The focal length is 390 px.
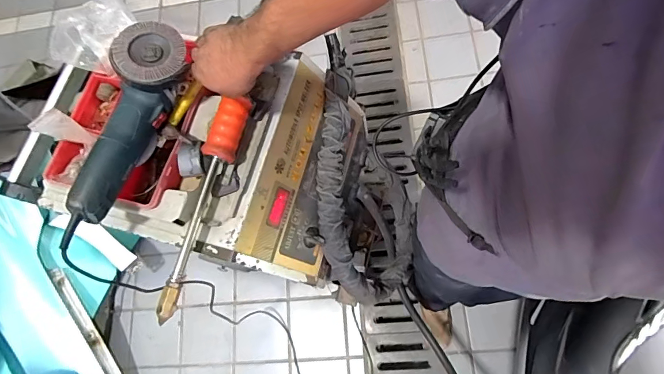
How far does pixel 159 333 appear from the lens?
1.476 m

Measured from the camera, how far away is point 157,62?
0.551 metres

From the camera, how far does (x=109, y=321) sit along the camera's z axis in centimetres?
142.8

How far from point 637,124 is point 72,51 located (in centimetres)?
78.8

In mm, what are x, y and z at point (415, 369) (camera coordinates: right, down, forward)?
(288, 626, 1327)

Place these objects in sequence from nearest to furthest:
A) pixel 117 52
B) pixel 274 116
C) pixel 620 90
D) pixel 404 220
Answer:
1. pixel 620 90
2. pixel 117 52
3. pixel 274 116
4. pixel 404 220

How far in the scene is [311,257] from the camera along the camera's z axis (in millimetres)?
715

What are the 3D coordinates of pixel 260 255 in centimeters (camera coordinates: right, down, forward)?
(-11.7, 11.2, 63.3)

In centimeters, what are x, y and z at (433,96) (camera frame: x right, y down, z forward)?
(42.5, -37.7, 161.6)

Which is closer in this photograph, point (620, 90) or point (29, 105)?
point (620, 90)

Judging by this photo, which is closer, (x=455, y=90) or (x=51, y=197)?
(x=51, y=197)

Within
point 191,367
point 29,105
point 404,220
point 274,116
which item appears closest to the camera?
point 274,116

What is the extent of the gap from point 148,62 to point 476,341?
129.2 centimetres

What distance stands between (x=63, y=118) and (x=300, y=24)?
1.387 feet

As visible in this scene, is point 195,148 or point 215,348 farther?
point 215,348

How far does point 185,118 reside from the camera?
0.622 metres

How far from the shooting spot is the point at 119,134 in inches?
21.77

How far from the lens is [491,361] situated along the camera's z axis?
1284 mm

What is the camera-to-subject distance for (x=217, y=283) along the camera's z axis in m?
1.451

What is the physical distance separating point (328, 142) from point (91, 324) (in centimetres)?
121.9

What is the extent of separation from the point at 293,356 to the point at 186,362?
38.0 centimetres

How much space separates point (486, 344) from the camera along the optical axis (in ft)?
4.296

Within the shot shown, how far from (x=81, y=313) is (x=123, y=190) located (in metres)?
1.080
